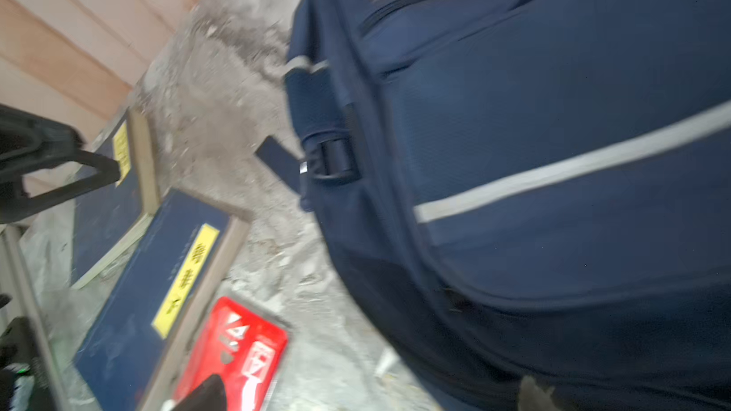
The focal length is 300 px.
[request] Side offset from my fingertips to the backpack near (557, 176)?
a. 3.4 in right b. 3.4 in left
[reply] a. 3.4 in right
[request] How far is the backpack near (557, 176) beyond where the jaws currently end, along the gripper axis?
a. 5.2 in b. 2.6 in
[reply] b. 2.6 in
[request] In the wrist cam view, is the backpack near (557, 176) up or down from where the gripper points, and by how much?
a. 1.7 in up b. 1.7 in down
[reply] a. 1.7 in up
